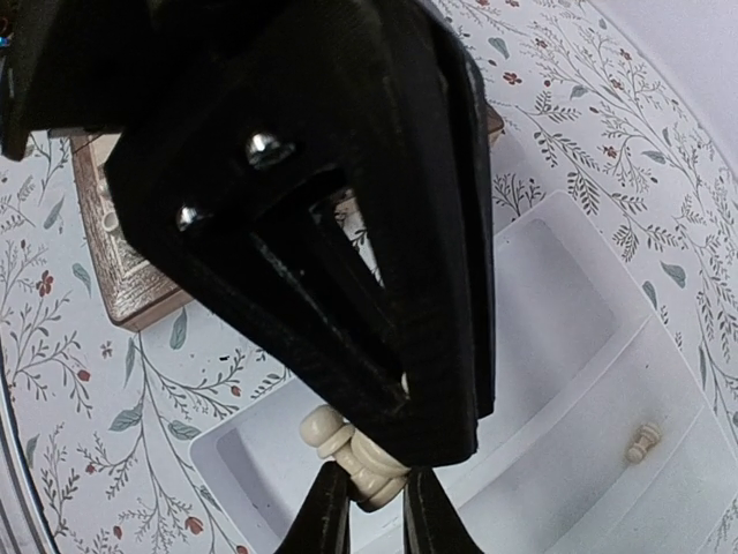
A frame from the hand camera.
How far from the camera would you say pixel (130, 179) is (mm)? 61mm, roughly.
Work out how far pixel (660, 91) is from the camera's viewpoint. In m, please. Looks like 0.327m.
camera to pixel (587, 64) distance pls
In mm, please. Pixel (587, 64) sits about 324mm away.
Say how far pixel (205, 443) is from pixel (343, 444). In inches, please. Looks like 4.9in.
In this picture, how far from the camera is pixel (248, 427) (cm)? About 20.3cm from the camera.
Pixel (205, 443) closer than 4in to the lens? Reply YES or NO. NO
